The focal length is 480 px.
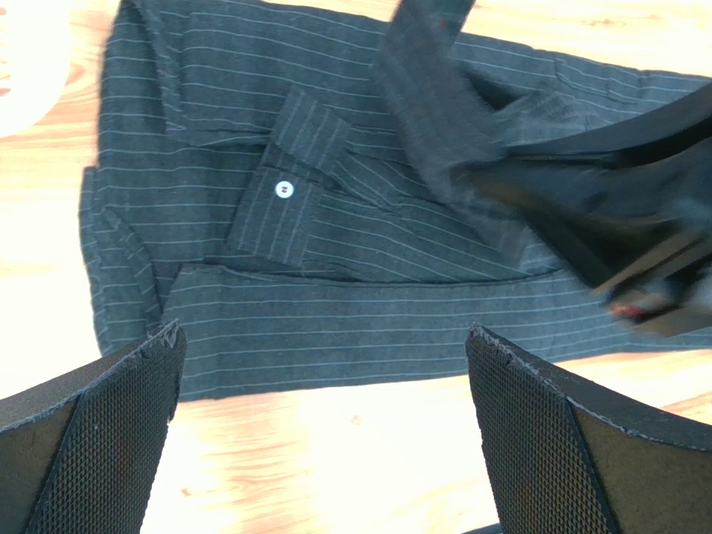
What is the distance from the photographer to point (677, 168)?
0.153 m

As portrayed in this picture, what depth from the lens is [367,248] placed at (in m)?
0.364

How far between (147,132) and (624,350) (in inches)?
17.79

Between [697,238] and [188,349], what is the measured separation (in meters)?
0.269

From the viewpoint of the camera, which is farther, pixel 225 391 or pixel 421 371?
pixel 421 371

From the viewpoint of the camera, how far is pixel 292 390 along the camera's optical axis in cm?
35.1

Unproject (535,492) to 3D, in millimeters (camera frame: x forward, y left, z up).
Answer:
(99, -36, -46)

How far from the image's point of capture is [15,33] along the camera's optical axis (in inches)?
10.98

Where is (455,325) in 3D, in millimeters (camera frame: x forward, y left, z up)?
(394, -80, -47)

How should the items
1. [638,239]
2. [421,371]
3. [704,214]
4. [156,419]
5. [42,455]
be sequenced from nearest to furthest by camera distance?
[42,455] < [156,419] < [704,214] < [638,239] < [421,371]

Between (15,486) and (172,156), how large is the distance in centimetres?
26.6

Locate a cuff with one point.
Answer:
(285, 205)

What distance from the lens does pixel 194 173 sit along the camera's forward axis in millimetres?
306

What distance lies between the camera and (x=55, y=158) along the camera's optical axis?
289mm

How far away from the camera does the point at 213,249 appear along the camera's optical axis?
31.7 cm

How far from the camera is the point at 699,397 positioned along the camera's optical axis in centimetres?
52.1

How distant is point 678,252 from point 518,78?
294 millimetres

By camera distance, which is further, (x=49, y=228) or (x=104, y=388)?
(x=49, y=228)
